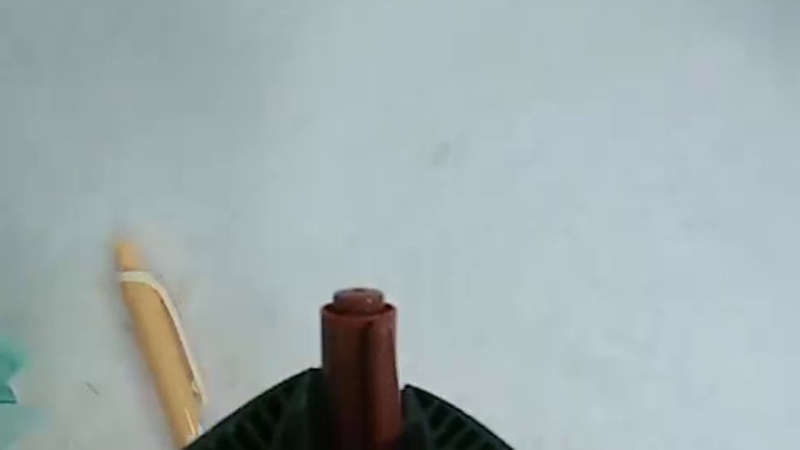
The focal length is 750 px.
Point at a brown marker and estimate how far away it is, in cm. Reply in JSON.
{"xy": [359, 324], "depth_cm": 12.5}
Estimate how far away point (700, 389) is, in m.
0.29
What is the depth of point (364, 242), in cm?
26.7
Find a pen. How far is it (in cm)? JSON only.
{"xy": [165, 350], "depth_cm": 24.7}
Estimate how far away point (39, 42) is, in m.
0.25
